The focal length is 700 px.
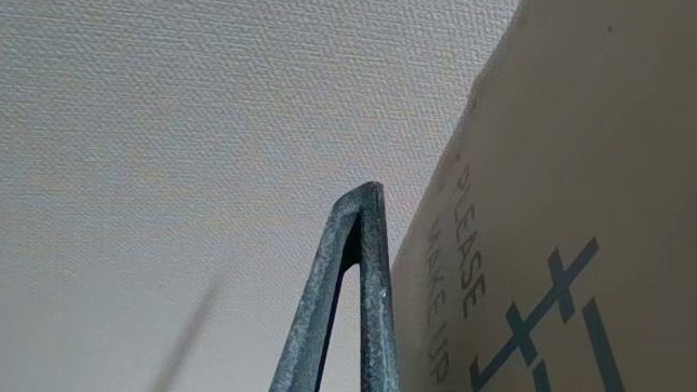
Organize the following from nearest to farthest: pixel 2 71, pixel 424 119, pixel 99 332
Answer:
1. pixel 2 71
2. pixel 424 119
3. pixel 99 332

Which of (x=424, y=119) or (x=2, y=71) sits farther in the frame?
(x=424, y=119)

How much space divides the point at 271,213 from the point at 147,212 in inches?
1.55

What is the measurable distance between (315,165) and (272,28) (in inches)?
2.19

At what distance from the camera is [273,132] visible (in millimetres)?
196

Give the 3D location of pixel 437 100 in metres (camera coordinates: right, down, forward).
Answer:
(0.026, -0.028, 0.208)

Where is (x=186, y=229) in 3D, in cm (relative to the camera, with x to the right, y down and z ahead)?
(-5.1, 1.1, 22.5)

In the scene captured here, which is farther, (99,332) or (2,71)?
(99,332)

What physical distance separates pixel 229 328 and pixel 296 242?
6.9cm

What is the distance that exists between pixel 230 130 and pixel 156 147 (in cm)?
2.0

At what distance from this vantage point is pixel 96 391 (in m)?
0.309

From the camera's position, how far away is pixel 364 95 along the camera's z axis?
197mm

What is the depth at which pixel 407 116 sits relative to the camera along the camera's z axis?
20.9 centimetres

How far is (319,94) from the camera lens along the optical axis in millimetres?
191

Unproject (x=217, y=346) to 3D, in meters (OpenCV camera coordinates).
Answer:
(-0.057, 0.065, 0.304)

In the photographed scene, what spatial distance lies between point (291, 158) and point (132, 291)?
0.280 ft

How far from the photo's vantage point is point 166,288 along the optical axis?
0.832ft

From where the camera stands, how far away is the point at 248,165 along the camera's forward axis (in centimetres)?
20.6

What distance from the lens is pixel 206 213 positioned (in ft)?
0.725

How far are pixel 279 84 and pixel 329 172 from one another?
4.3cm

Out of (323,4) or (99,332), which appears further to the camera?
(99,332)

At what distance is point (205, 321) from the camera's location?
0.283m

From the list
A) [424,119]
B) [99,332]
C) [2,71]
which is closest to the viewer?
[2,71]
